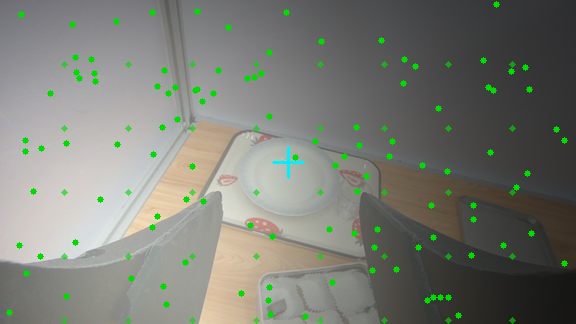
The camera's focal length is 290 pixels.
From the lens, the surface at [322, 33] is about 57.5 cm away.
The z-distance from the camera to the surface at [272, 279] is 45.9 cm.
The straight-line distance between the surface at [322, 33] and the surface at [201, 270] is 55.7 cm.
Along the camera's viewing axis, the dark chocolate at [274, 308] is 43.2 cm out.
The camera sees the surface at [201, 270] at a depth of 11.5 cm.
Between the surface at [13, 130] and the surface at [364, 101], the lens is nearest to the surface at [13, 130].
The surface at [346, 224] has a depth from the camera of 57.9 cm.
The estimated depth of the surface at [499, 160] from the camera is 68.9 cm.
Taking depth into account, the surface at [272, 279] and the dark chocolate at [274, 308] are 4.4 cm apart.
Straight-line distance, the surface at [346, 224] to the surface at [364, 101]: 27.5 cm.
